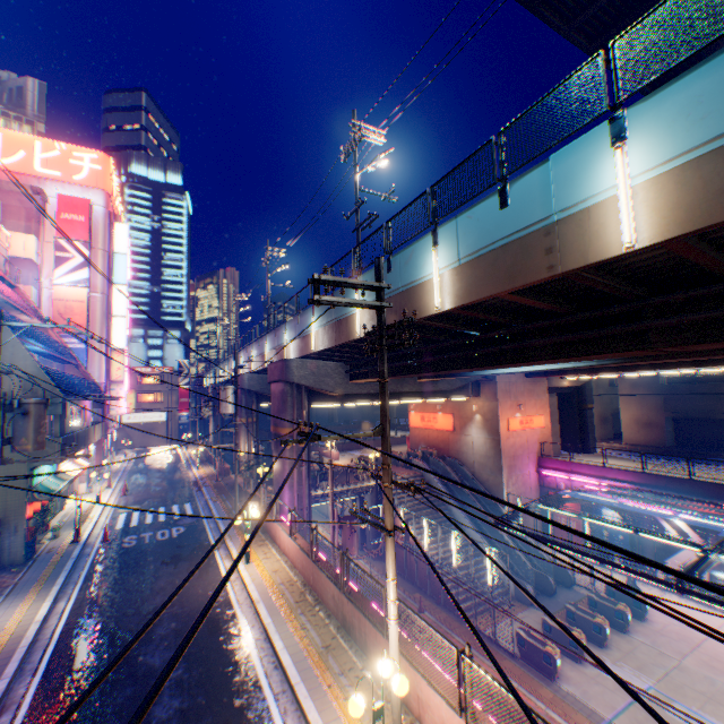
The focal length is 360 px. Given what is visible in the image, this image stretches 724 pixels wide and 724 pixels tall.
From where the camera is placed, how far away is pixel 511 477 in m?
29.2

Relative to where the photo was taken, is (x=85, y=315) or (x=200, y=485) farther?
(x=85, y=315)

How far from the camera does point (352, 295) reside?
1563 cm

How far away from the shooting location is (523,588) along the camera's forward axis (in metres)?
3.29

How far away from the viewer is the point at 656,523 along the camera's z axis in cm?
2319

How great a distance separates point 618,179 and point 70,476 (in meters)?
27.9

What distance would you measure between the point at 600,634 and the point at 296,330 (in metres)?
22.5

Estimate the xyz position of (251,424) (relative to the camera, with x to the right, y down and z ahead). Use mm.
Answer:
(-10464, 5956, 34344)

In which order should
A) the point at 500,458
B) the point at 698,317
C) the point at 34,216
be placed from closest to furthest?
the point at 698,317 < the point at 500,458 < the point at 34,216

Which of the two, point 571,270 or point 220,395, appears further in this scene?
point 220,395

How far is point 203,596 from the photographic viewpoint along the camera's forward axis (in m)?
13.3

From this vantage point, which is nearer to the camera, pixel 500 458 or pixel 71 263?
pixel 500 458

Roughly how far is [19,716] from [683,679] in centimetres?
2405

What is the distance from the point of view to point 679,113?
5.76m

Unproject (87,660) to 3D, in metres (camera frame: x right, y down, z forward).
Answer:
(-7.73, 8.40, 10.20)

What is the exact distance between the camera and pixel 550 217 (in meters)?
7.69

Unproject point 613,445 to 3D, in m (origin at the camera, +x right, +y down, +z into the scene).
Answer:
(29.81, 9.85, 42.88)

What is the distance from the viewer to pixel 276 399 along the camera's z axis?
76.1ft

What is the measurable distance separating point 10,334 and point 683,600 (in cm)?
3914

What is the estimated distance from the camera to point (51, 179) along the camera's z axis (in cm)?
3519

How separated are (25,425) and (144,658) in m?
7.67

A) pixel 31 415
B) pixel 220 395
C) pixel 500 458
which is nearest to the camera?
pixel 31 415

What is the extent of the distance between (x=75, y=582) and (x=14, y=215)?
1421 inches
